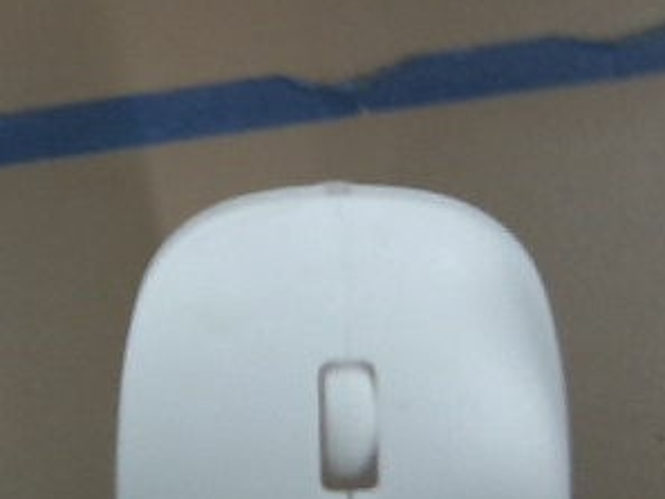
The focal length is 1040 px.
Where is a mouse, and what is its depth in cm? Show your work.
Location: (343, 426)
Edge pixels: (117, 464), (567, 464)
Size in the image = 567 - 117 = 450 px
Actual size: about 6.0 cm
Distance = focal length * actual size / size in the image = 1040 * 6.0 / 450 = 13.9 cm
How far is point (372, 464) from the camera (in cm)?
13.7
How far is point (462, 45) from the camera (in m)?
0.209
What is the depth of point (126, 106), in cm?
20.6
